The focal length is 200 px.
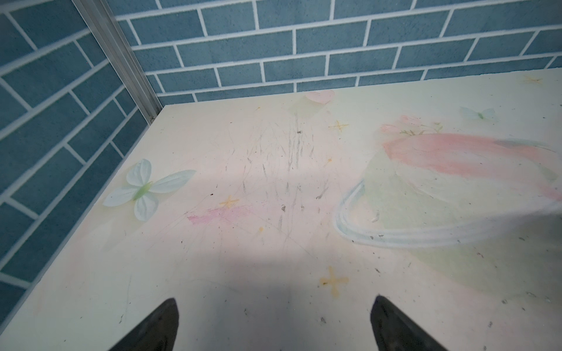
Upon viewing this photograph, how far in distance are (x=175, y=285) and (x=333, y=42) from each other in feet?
1.345

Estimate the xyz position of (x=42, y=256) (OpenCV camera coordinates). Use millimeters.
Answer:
(-287, 76, 242)

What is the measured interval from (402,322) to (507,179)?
0.255 m

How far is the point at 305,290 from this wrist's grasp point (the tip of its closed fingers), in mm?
84

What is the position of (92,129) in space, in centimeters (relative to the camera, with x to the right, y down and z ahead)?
(-28.6, -9.1, 31.1)

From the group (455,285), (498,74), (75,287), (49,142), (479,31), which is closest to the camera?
(455,285)

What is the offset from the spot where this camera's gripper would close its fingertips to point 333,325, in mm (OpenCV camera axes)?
(47, 46, 57)

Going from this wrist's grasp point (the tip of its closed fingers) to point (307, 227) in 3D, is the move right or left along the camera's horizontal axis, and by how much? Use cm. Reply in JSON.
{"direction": "right", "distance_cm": 3.6}

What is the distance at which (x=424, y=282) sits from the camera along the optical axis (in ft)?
0.532

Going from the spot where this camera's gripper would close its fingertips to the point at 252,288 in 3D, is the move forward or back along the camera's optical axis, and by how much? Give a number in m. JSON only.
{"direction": "forward", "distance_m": 0.079}

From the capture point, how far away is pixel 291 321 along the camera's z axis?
155 millimetres

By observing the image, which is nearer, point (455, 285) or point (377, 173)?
point (455, 285)

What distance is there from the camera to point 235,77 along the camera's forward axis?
390 millimetres

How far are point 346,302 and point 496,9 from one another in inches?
18.37

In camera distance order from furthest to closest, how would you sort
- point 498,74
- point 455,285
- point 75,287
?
1. point 498,74
2. point 75,287
3. point 455,285

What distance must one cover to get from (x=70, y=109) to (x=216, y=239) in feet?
0.945

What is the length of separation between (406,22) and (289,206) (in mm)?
349

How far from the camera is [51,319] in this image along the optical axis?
175 millimetres

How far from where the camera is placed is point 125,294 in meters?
0.182

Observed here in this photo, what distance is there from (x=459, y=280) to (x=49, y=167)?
0.462 meters

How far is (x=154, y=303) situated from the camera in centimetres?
17.4

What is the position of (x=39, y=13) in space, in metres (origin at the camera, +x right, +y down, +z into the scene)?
(-0.297, -0.211, 0.251)

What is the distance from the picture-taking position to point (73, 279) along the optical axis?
7.78 inches

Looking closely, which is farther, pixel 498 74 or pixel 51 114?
pixel 498 74

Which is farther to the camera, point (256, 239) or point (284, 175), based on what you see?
point (284, 175)

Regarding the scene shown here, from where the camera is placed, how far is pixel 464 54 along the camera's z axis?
13.55 inches

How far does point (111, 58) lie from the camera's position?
343mm
